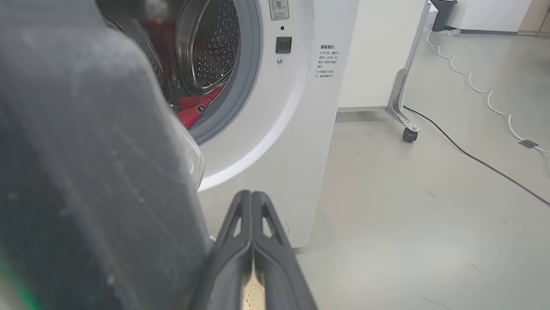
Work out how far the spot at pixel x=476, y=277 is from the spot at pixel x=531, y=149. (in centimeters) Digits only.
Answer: 81.8
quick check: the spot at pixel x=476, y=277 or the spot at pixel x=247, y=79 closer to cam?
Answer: spot at pixel x=247, y=79
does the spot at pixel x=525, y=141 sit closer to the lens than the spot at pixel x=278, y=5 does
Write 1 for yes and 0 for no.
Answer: 0
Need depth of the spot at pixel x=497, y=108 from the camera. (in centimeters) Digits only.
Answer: 150.7
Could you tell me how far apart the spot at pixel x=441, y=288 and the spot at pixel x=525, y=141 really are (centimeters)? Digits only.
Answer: 96.1
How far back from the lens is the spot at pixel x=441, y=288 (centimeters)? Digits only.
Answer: 62.4
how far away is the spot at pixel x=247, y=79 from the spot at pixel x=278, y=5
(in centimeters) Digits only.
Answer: 9.8
